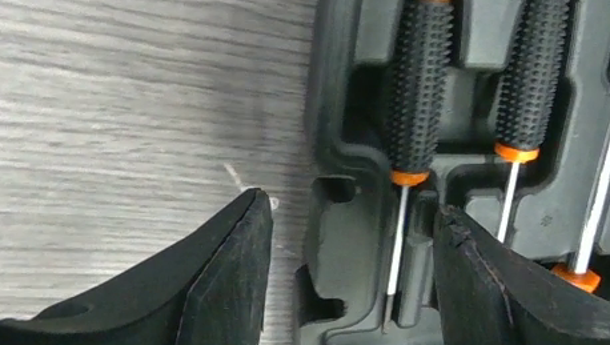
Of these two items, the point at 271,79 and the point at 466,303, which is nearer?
the point at 466,303

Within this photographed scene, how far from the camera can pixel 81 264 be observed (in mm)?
166

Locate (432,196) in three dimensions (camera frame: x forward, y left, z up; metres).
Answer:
(0.147, -0.033, -0.006)

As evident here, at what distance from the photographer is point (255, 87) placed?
0.153m

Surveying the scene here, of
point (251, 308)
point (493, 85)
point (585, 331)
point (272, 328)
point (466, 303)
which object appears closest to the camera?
point (585, 331)

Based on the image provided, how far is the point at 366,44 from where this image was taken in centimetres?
12.8

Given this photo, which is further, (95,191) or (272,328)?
(272,328)

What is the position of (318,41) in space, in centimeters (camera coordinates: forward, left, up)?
(12.5, -0.3, 2.9)

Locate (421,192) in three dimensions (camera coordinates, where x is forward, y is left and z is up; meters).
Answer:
(0.148, -0.031, -0.005)

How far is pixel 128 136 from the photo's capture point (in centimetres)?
15.3

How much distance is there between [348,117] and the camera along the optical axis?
13.6cm

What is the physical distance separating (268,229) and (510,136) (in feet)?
0.218

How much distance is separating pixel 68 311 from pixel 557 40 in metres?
0.120

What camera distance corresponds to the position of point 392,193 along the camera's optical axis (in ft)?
0.469

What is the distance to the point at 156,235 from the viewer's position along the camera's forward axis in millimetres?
166

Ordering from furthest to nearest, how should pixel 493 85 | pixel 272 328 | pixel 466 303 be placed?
1. pixel 272 328
2. pixel 493 85
3. pixel 466 303

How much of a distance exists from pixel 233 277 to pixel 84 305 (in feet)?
0.100

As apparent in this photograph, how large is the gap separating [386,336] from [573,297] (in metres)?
0.097

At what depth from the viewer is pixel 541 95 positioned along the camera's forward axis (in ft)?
0.456

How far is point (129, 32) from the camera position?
0.467 ft

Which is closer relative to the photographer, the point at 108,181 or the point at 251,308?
the point at 251,308

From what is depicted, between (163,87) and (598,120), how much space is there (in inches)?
4.53
